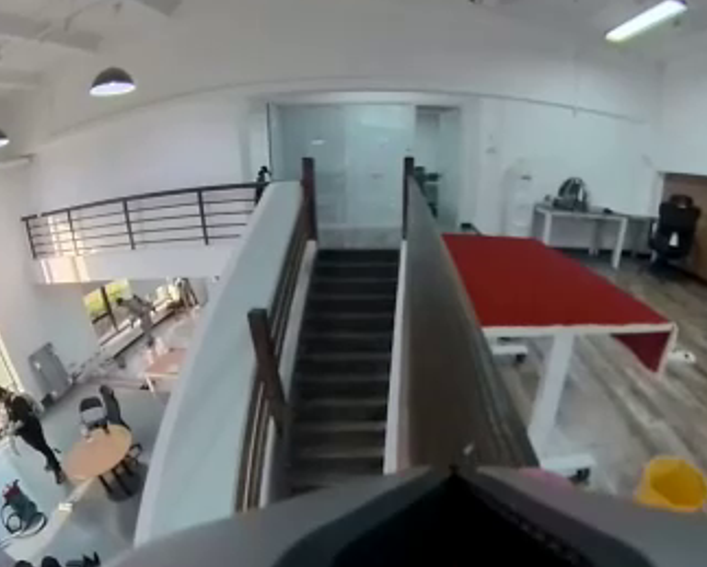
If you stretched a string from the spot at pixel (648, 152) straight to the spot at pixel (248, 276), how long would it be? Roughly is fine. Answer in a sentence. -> Taking depth into account, the spot at pixel (648, 152) and the spot at pixel (248, 276) are 16 feet apart.
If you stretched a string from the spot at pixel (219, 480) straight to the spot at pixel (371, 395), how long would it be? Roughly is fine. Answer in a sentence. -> Taking depth into account, the spot at pixel (219, 480) and the spot at pixel (371, 395) are 5 feet apart.
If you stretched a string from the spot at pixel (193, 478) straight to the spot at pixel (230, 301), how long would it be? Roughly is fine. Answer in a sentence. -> Taking depth into account, the spot at pixel (193, 478) and the spot at pixel (230, 301) are 4 feet apart.
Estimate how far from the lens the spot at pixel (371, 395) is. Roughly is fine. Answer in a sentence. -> The depth of the spot at pixel (371, 395) is 10 feet.
